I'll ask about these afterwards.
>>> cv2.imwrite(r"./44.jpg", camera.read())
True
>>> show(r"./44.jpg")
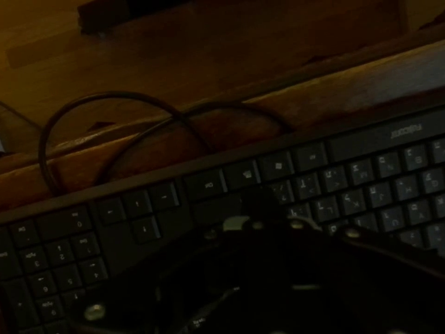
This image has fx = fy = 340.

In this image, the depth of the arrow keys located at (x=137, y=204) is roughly 23.4 centimetres.
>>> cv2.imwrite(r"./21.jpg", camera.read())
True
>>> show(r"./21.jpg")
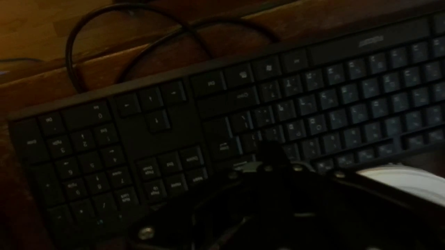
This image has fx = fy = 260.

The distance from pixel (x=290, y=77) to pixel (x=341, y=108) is 5.3 centimetres.
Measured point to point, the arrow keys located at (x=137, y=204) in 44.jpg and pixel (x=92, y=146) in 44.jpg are 5.8 centimetres apart.
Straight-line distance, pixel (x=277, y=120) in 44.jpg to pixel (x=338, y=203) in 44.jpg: 7.3 centimetres.
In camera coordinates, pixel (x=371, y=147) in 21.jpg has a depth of 23.0 centimetres.
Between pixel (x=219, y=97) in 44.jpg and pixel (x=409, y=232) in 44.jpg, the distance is 16.6 centimetres.
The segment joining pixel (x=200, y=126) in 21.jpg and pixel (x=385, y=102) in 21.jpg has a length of 16.3 centimetres.
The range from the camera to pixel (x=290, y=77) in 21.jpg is 21.5 centimetres.
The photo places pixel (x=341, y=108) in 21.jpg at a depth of 22.3 centimetres.
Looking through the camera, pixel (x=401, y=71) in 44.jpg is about 25.5 centimetres away.
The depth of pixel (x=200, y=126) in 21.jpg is 21.8 centimetres.
